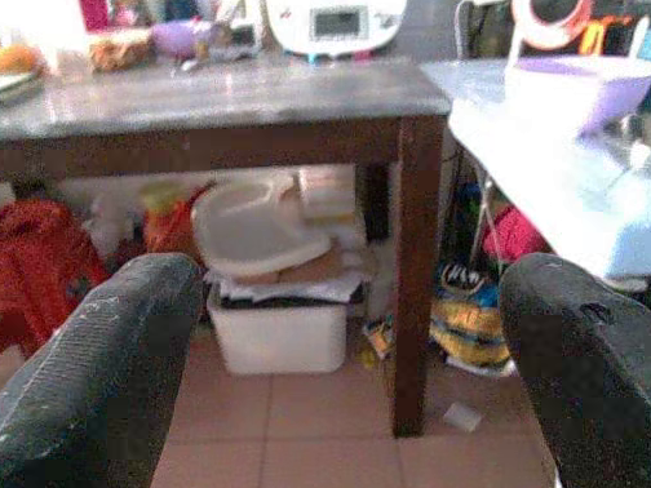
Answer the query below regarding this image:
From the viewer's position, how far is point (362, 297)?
120.3cm

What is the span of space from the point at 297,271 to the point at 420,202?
0.455m

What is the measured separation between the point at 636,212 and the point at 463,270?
32.97 inches

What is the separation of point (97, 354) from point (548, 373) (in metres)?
0.066

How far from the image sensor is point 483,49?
1242mm

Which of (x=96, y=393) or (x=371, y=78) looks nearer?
(x=96, y=393)

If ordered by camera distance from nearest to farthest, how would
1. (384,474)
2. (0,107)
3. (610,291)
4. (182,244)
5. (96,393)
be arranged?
(96,393)
(610,291)
(0,107)
(384,474)
(182,244)

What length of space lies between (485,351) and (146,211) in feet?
2.964

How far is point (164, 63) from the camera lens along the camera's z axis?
111.5 centimetres

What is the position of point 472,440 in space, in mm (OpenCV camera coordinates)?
(304, 409, 1088)

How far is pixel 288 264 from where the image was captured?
120.9 cm

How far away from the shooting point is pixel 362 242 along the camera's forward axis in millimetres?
1290

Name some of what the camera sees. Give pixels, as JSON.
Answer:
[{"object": "dark wooden table", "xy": [222, 91]}]

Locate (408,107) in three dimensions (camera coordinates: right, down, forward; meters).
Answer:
(0.115, -0.188, 0.731)

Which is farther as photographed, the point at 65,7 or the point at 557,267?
the point at 65,7

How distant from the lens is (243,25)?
120.1cm

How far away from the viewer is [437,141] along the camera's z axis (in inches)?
30.35

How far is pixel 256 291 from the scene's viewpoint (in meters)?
1.157
